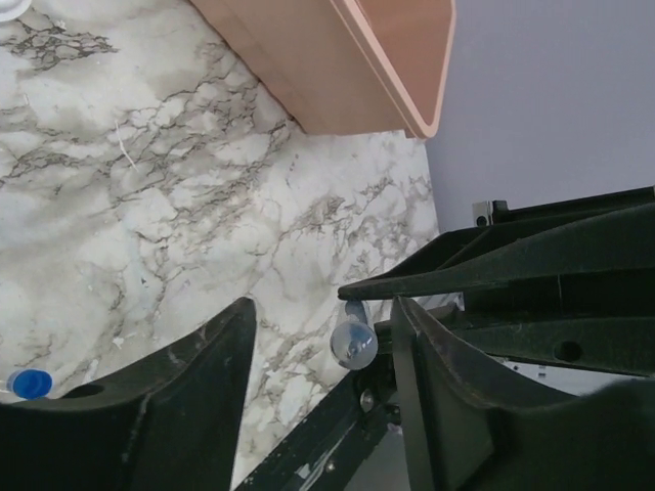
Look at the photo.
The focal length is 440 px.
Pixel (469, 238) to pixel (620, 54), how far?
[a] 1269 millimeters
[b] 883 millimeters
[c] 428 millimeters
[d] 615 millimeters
[d]
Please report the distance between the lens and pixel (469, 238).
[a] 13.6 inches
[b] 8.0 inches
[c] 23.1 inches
[b]
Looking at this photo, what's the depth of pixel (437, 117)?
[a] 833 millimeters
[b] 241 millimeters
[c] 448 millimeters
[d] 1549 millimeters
[c]
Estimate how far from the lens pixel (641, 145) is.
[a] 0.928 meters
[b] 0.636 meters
[b]
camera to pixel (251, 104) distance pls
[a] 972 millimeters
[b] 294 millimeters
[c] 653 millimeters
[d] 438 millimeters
[d]
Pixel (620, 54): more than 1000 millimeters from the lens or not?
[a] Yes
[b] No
[b]
